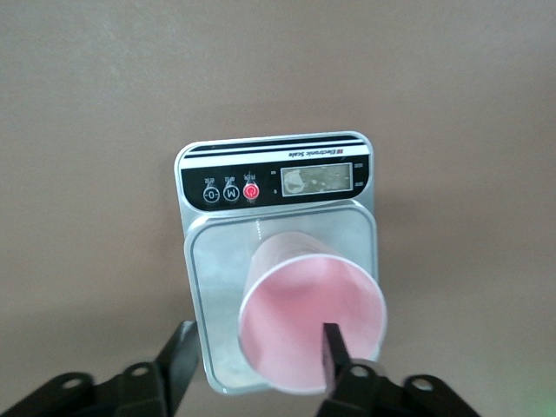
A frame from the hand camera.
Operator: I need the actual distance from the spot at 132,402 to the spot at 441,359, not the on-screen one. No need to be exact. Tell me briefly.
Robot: 33 centimetres
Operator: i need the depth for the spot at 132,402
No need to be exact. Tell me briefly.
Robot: It's 9 centimetres away.
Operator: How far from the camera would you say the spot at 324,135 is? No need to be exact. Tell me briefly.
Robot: Looks like 25 centimetres.
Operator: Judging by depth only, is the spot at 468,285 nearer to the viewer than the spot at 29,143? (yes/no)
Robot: no
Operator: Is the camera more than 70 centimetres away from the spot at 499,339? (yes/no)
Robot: no
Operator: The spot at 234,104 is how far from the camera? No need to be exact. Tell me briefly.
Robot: Maybe 25 centimetres.
